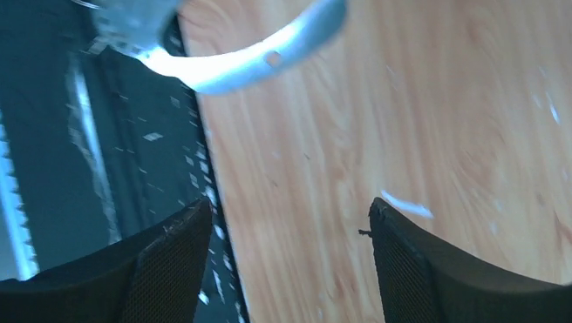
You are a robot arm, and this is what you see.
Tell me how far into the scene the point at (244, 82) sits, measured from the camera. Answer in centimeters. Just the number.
23
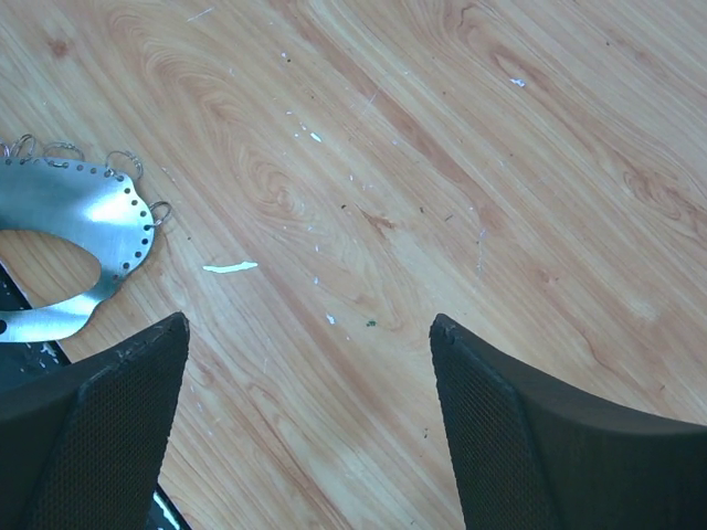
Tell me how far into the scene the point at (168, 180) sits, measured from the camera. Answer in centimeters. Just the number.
31
